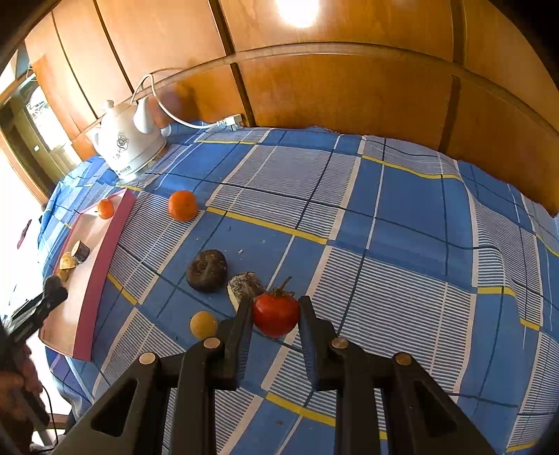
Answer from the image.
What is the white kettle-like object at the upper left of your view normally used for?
Heating or pouring hot water
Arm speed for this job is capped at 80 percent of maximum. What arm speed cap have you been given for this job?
My arm speed is capped at 80 percent of maximum.
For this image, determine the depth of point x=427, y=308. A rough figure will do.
155 mm
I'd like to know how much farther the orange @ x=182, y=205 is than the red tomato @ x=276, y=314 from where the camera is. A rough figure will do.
144 mm
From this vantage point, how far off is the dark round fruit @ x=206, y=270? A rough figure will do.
196 mm
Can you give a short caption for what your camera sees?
Produce scattered on plaid cloth
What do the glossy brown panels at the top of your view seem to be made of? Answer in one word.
Wood
